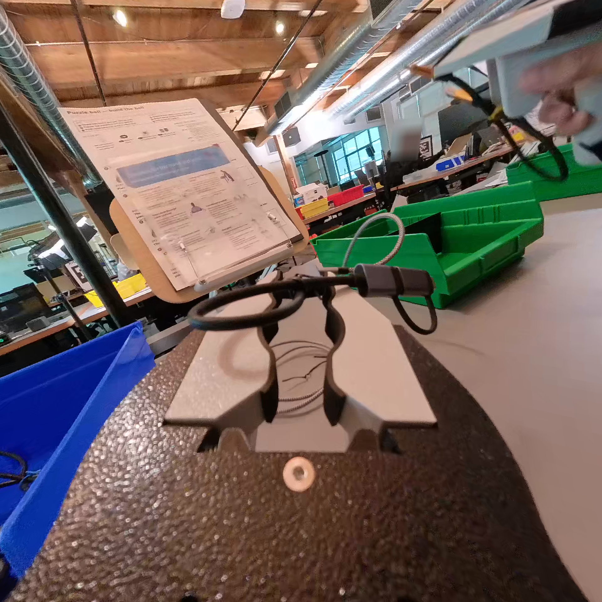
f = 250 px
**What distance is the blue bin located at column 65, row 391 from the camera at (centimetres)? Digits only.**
31

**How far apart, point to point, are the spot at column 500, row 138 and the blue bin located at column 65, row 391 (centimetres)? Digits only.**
551

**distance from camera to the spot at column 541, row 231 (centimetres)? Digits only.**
35

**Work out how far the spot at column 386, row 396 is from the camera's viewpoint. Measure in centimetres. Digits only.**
7

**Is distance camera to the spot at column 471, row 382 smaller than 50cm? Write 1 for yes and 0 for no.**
1

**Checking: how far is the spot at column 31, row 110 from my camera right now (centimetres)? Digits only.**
321

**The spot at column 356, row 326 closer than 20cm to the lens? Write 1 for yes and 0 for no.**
1

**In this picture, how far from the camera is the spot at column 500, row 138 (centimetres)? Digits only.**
385

